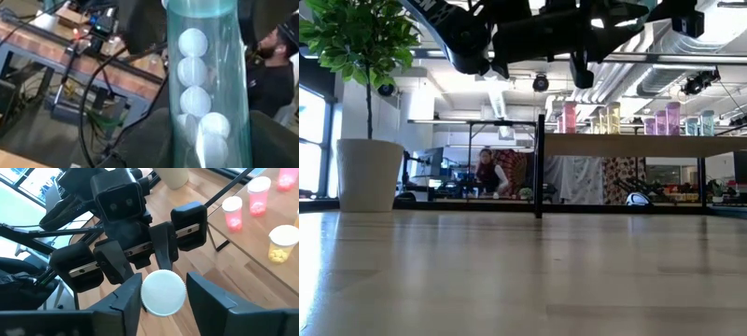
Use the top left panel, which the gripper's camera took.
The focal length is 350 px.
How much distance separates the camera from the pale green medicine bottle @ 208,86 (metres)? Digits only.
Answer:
0.099
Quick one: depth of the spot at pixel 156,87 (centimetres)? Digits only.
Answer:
140.8
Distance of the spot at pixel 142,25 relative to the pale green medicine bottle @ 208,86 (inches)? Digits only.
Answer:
1.8
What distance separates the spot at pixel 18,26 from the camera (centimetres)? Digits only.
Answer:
144.8
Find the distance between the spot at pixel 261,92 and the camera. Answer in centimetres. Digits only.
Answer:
184.9
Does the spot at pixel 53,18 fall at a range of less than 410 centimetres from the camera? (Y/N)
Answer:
Y.
